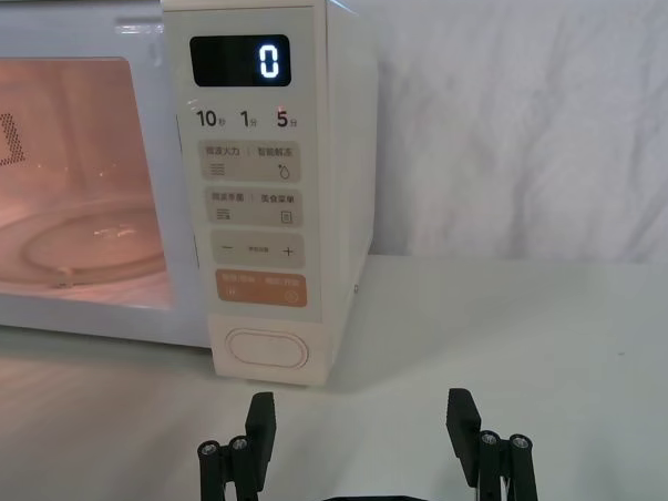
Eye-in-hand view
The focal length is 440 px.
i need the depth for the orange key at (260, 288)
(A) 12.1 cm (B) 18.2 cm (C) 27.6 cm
C

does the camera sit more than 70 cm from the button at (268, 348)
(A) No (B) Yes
A

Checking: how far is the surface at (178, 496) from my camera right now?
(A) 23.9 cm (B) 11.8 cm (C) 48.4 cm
A

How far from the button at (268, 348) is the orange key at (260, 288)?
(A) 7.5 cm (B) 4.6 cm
B

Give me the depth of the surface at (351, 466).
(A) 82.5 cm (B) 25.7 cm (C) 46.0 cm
B

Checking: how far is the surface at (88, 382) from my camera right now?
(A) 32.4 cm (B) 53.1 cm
A

